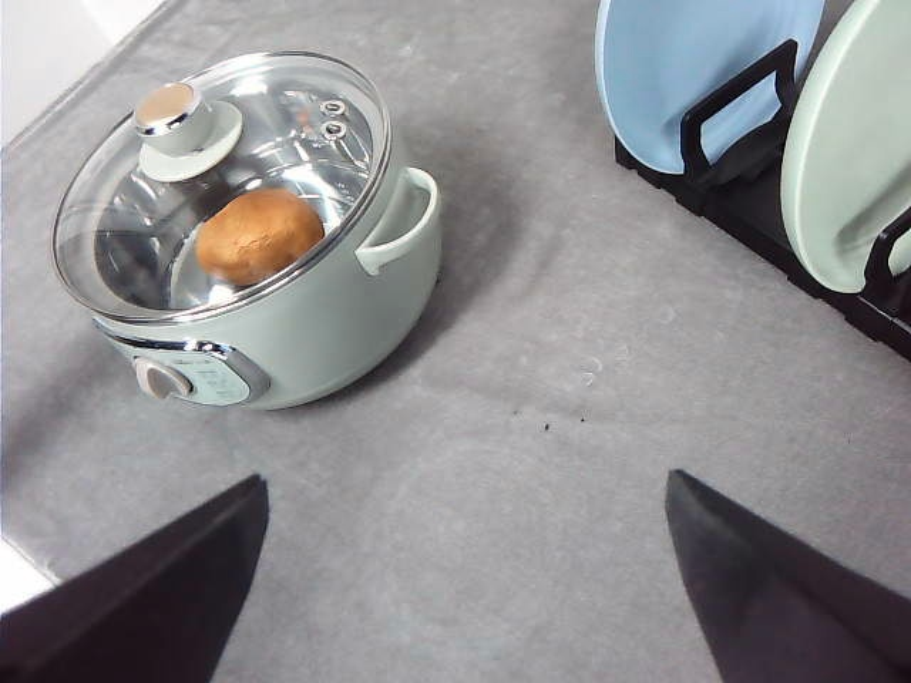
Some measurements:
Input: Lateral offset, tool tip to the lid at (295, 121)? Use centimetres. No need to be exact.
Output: The left-right offset of the lid at (295, 121) with respect to the end effector is 13 centimetres to the left.
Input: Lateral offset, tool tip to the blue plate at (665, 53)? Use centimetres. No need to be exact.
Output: The left-right offset of the blue plate at (665, 53) with respect to the end effector is 14 centimetres to the right.
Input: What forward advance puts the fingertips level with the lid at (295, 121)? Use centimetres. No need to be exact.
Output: The lid at (295, 121) lies ahead of the gripper tips, along the gripper axis, by 41 centimetres.
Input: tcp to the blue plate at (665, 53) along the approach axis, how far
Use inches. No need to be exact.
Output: The fingertips would draw even with the blue plate at (665, 53) after a forward move of 16 inches.
